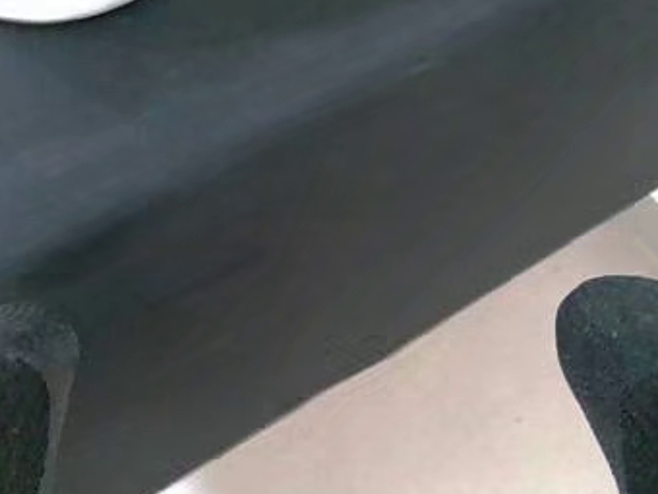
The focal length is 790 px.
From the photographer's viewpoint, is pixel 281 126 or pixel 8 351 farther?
pixel 281 126

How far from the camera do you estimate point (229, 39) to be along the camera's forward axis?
18.2 centimetres

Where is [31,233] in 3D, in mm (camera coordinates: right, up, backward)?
(-59, 3, -151)

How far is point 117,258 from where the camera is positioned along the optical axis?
0.542 feet

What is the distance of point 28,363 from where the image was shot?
3.22 inches

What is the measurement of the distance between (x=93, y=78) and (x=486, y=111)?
0.104m

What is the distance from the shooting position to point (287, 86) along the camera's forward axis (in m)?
0.177

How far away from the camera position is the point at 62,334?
0.098 m

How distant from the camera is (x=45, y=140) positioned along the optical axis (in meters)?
0.162

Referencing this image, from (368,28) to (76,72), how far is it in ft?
0.225

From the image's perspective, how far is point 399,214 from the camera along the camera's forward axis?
0.738 ft

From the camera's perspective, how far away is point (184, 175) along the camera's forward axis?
165 millimetres

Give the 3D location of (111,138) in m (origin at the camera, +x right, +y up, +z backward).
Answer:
(-0.046, 0.023, -0.164)

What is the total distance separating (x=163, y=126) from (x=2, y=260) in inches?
1.72

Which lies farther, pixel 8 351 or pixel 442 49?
pixel 442 49

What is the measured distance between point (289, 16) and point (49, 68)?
0.057 metres

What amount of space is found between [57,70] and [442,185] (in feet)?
0.362

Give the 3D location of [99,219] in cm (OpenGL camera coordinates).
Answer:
(-4.7, 0.6, -15.7)

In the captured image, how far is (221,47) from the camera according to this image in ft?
0.592

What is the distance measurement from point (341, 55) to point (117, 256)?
2.71 inches
